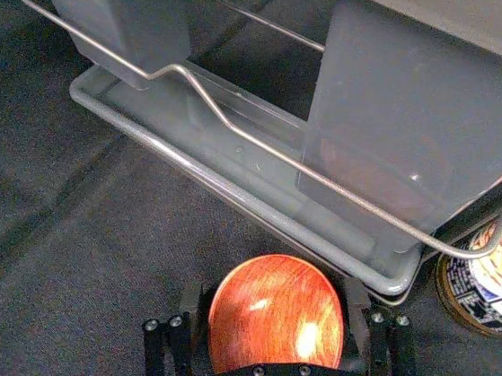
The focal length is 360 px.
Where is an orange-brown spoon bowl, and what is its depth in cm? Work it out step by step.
Pixel: (277, 309)
Edge pixels: (209, 315), (341, 309)
Span in the image = √((341 − 209)² + (315 − 309)²) = 132 px
True span ≈ 6.4 cm
Depth = focal length × true span / span in the image = 360 × 6.4 / 132 = 17.5 cm
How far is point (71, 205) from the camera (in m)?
0.213
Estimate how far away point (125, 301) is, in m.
0.189
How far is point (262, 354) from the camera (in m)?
0.171
